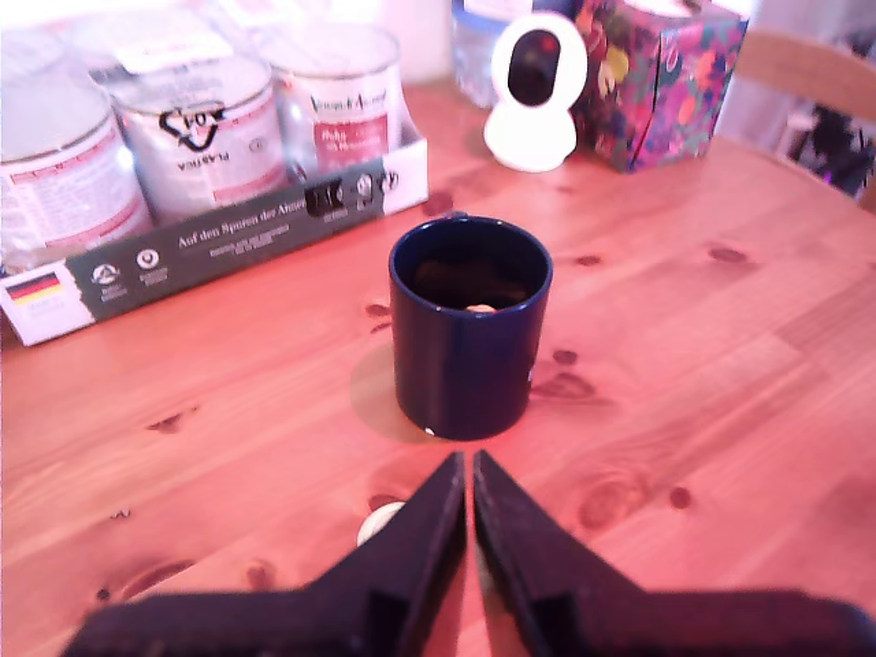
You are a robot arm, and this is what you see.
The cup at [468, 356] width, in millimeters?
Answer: about 77 millimeters
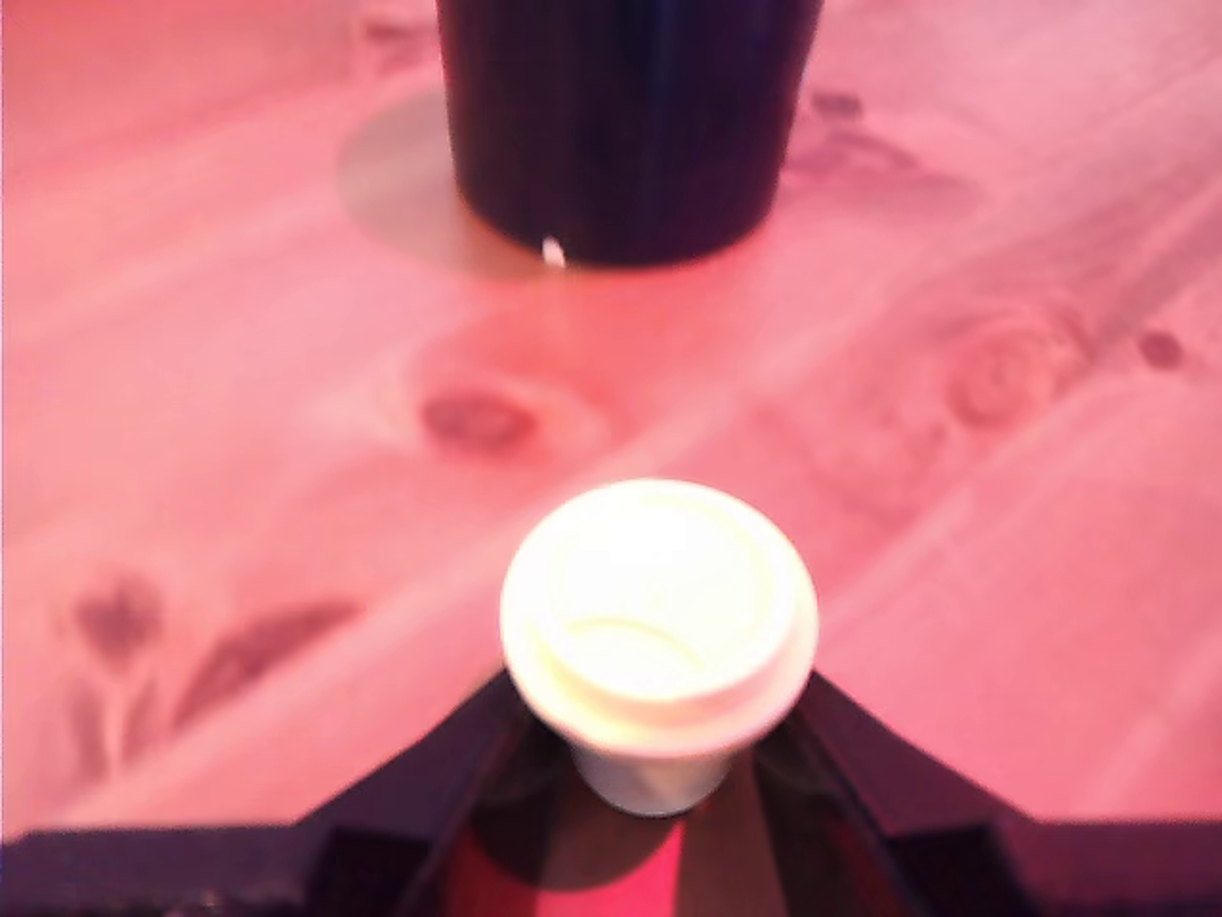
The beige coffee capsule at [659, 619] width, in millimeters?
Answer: about 34 millimeters
